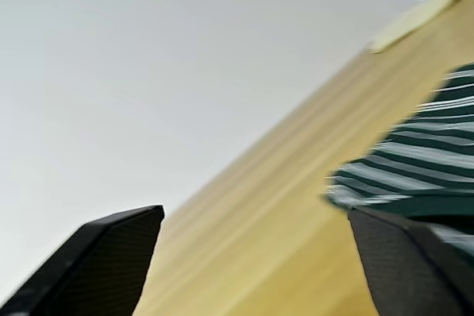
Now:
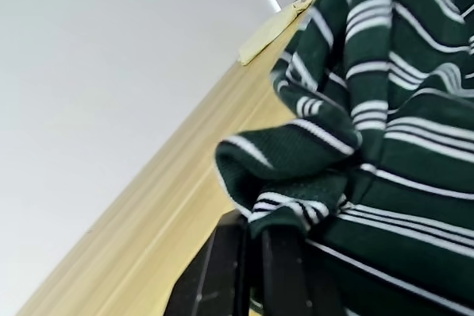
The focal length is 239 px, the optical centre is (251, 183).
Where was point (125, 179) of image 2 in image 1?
[242, 147]
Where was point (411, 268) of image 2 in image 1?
out of view
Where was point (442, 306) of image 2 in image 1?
out of view
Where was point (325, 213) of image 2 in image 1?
out of view
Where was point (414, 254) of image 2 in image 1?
out of view
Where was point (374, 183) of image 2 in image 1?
out of view
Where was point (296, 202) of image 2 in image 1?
out of view
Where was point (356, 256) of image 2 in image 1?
out of view
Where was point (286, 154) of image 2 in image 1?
out of view
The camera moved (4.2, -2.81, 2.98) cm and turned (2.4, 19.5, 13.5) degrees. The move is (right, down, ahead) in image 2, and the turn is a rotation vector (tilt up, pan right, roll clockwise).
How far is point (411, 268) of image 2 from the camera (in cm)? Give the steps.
Match in image 1: out of view, so can't triangulate
Estimated depth ≈ 7.0 cm
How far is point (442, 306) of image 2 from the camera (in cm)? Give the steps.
Match in image 1: out of view, so can't triangulate
Estimated depth ≈ 6.3 cm
